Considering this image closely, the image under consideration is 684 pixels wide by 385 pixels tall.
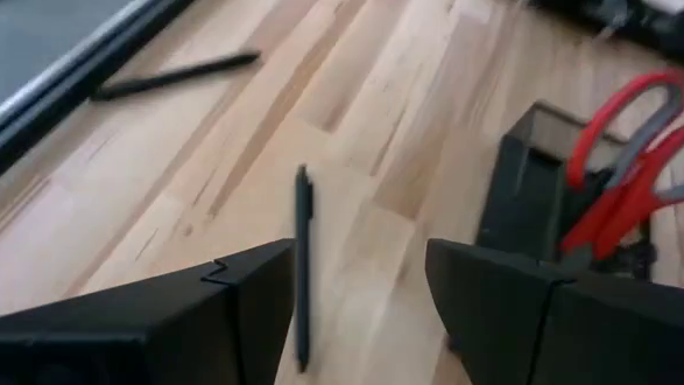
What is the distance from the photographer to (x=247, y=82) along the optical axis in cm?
32.6

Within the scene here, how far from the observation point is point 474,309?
3.36 inches

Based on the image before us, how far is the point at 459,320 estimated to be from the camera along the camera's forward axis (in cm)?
9.1

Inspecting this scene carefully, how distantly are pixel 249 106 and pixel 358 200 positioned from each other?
0.394 ft

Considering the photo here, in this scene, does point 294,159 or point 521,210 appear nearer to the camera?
point 521,210

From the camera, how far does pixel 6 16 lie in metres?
1.367

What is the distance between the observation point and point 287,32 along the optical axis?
365 mm

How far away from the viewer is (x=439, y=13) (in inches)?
16.88

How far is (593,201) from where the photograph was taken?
20.8cm

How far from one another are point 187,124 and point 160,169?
0.045 m

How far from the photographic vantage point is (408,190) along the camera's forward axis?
0.305 m

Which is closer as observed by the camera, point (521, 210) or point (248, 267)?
point (248, 267)

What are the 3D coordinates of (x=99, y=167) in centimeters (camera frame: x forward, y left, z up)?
(26.3, 17.3, 1.8)

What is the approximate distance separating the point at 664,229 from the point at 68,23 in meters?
1.846

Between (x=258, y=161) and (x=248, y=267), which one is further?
(x=258, y=161)

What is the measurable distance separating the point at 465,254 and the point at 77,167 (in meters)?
0.276

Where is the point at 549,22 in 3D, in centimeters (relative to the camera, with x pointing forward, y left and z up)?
(46.3, -25.3, 20.7)

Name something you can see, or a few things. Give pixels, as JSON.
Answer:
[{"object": "pen", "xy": [303, 260]}]
